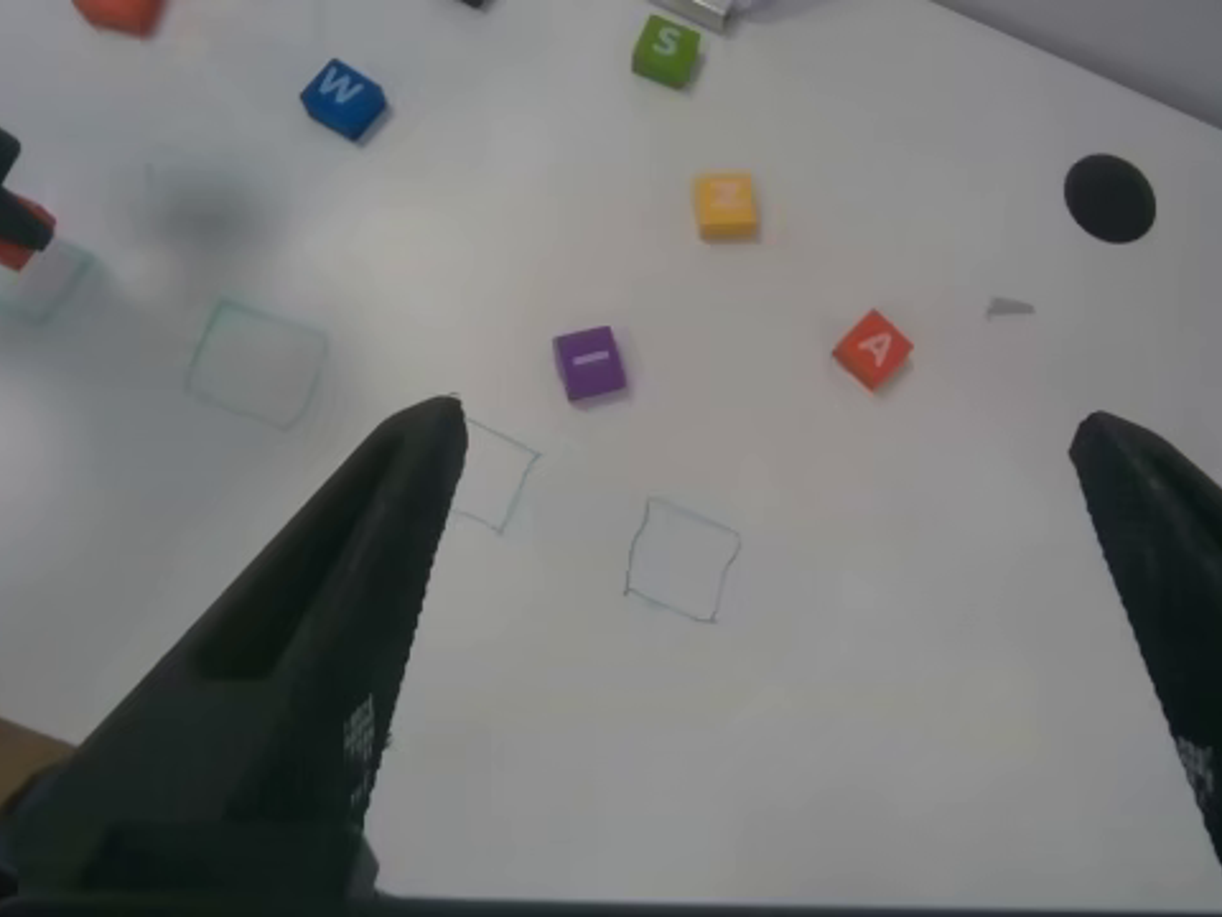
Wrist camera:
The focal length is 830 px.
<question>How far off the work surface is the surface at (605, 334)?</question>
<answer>0.6 inches.</answer>
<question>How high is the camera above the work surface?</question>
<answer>16.1 inches.</answer>
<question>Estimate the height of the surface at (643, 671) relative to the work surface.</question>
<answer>0.0 inches.</answer>
